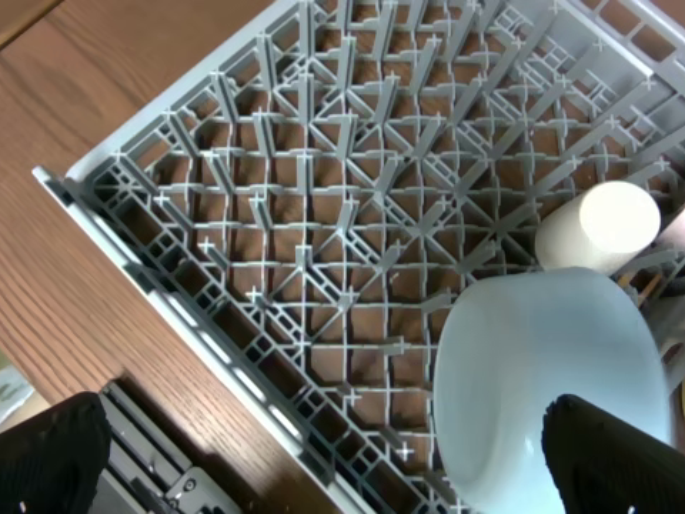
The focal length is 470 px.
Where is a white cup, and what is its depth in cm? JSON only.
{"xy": [601, 227], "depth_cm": 34.2}
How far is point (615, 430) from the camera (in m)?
0.075
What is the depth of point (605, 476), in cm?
7.6
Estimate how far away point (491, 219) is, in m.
0.461
